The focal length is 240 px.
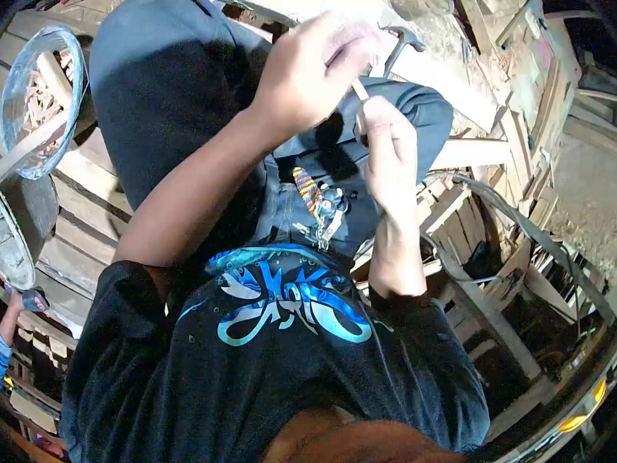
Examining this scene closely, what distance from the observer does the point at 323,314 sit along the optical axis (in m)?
0.229

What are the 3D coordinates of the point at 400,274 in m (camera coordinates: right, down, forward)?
(0.124, 0.058, 0.298)

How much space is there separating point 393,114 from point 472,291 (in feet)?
1.980

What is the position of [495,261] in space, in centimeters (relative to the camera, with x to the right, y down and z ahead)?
(108.0, 17.6, 104.0)

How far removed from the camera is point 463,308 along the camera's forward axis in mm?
1052

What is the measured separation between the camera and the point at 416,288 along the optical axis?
0.314 meters

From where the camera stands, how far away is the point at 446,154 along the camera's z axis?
0.714 metres

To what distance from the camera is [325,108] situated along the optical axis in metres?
0.175

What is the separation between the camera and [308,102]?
0.162 m

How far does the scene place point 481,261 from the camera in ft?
3.333

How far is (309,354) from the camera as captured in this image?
7.79 inches

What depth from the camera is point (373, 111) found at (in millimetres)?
179

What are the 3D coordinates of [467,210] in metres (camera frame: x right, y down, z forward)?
(0.647, -0.081, 0.801)
